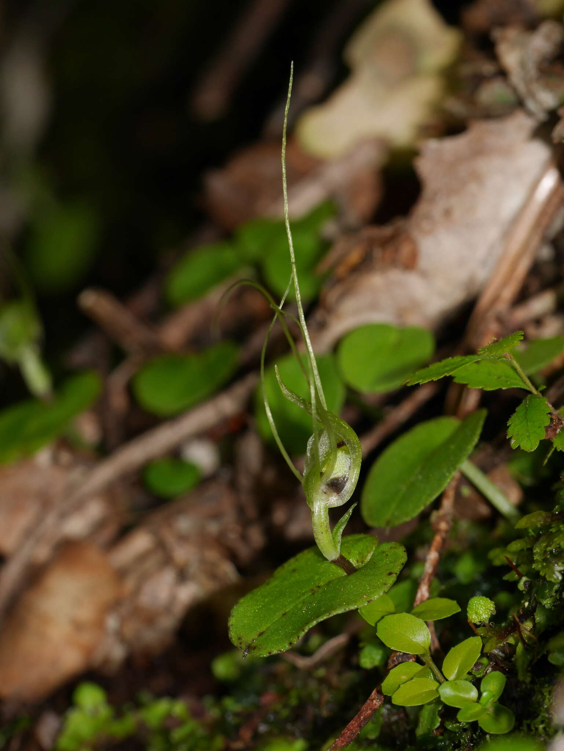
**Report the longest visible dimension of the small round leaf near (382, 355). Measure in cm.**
1.7 cm

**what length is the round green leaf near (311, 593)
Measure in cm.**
2.3 cm

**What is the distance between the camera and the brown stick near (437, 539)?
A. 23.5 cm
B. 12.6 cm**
B

